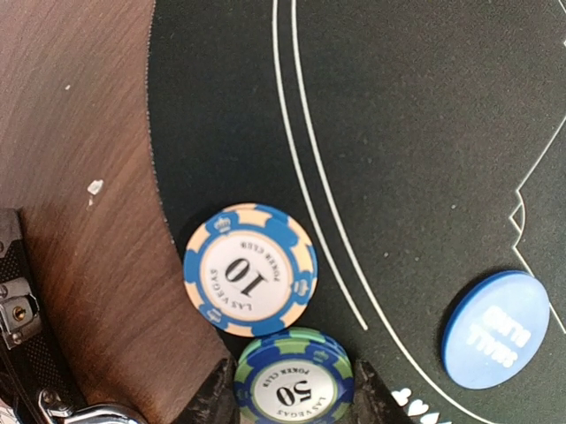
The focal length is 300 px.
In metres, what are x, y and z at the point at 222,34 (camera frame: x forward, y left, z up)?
(0.084, 0.023, 0.062)

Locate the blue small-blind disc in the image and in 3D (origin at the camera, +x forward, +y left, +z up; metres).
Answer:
[495,329], at (0.085, -0.074, -0.039)

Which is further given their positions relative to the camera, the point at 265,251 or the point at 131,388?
the point at 131,388

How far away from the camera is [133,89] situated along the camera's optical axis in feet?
0.298

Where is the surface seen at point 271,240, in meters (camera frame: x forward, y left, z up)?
(0.085, 0.006, -0.006)

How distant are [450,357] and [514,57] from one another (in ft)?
0.364

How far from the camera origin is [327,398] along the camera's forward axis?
0.277 ft

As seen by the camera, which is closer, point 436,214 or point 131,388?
point 436,214

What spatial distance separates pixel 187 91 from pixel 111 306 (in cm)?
8.7

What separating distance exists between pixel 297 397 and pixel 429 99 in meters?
0.103

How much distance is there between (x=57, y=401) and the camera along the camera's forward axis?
90mm

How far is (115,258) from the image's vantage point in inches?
3.92

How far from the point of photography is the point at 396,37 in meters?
0.080

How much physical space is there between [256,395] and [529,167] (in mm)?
121

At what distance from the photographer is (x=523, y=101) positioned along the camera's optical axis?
0.078 m

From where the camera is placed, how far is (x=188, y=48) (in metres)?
0.086

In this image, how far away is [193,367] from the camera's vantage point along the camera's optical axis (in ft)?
0.336
